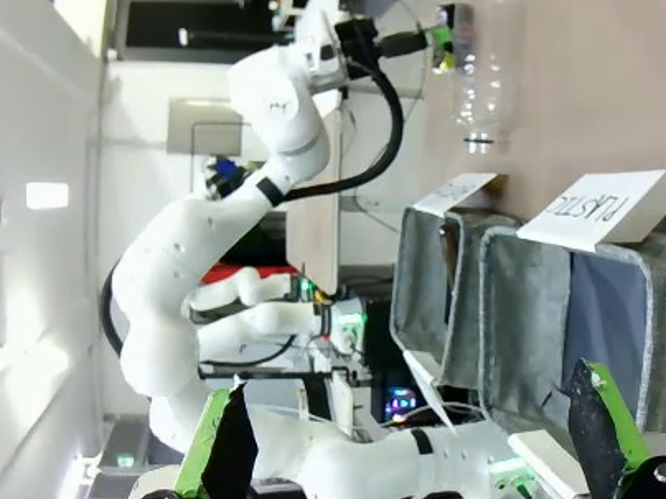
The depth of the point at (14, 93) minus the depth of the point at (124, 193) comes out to -245.8 cm.
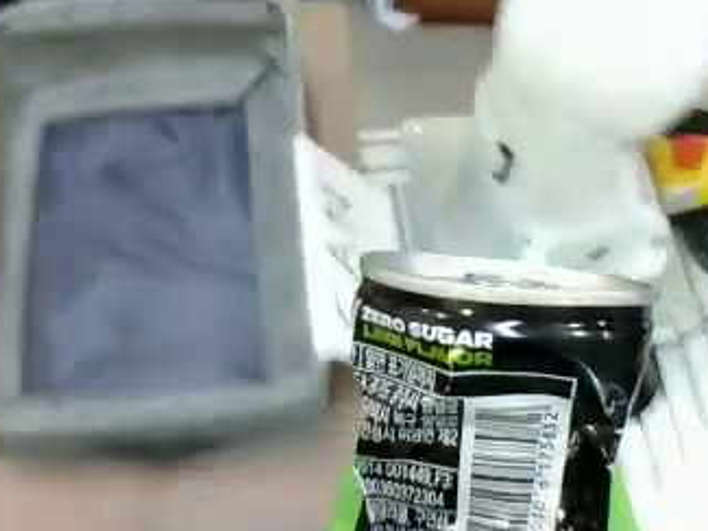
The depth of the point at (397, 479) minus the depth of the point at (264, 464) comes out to -35.3 cm.
